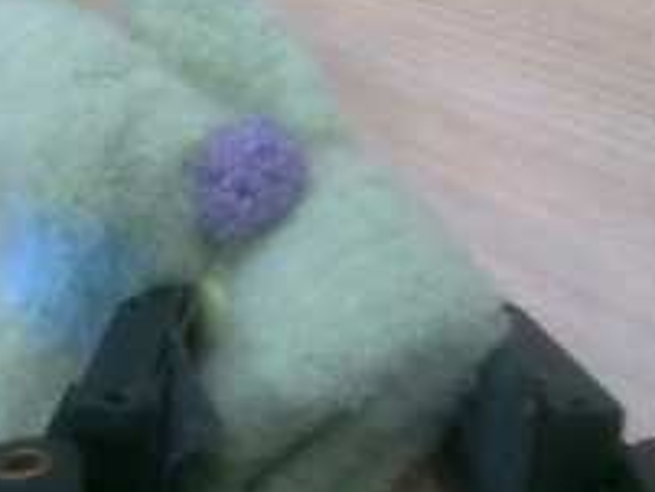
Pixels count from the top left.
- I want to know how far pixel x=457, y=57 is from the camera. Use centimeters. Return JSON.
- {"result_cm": 14.3}
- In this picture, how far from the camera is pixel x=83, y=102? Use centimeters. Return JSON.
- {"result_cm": 10.5}
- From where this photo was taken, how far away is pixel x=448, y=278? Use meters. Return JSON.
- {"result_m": 0.084}
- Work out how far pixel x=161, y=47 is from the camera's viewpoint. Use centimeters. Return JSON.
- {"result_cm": 10.0}
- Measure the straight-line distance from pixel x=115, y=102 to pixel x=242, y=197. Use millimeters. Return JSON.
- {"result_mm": 31}
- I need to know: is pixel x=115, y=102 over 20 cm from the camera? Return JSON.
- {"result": false}
